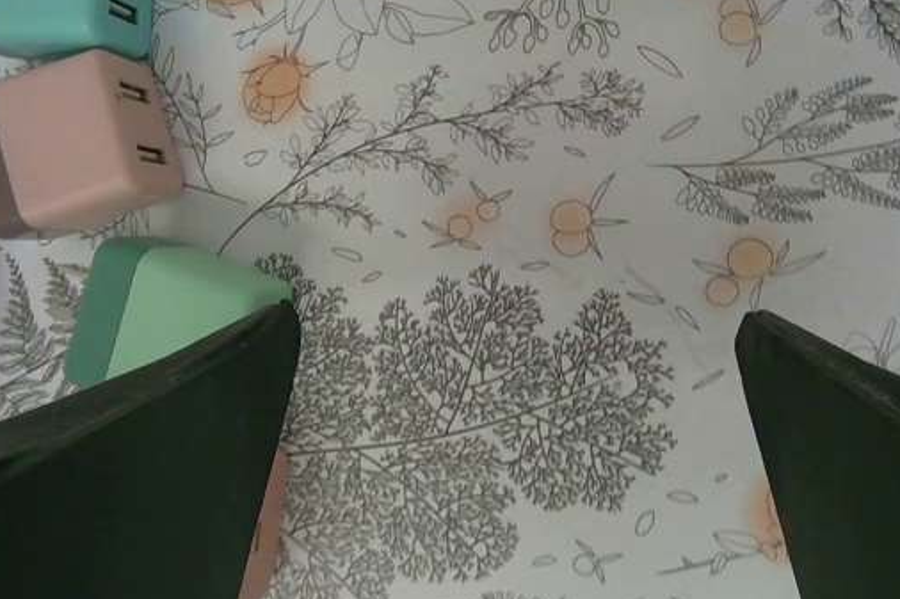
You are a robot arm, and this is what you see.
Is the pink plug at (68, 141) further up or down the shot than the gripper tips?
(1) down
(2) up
2
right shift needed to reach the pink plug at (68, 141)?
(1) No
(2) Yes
1
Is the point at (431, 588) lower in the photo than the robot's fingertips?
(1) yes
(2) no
1
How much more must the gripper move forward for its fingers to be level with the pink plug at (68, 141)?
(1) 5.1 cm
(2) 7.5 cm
1
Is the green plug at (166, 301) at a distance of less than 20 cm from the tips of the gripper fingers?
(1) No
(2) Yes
2
